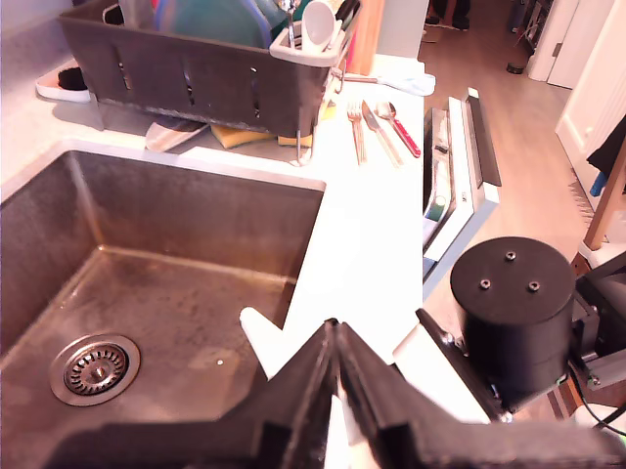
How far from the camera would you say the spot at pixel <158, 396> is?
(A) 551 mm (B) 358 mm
A
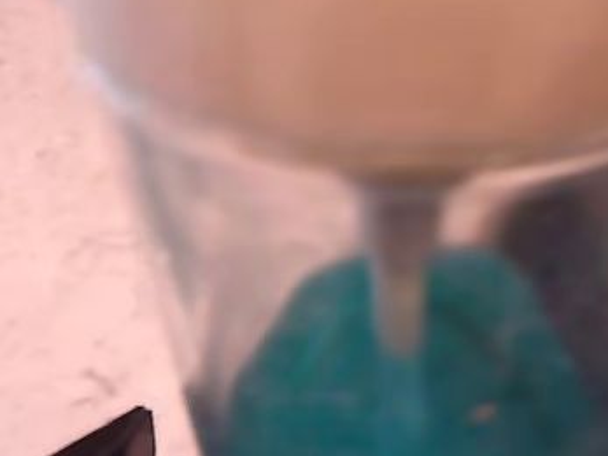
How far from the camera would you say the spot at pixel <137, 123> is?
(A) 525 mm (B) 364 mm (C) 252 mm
C
